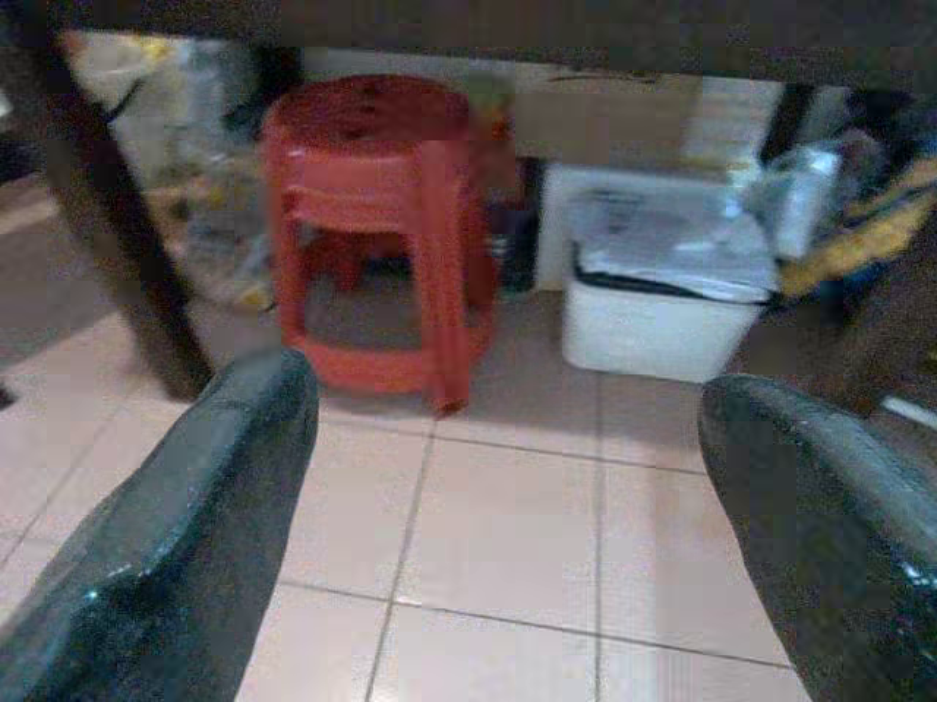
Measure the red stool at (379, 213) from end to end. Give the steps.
True span ≈ 49.0 cm
Edges: (369, 77), (394, 390)
Span in the image = sqrt((394 - 369)^2 + (390 - 77)^2) = 314 px
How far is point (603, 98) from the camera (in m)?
1.00
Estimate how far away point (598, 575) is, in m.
0.85
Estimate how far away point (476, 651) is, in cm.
78.8
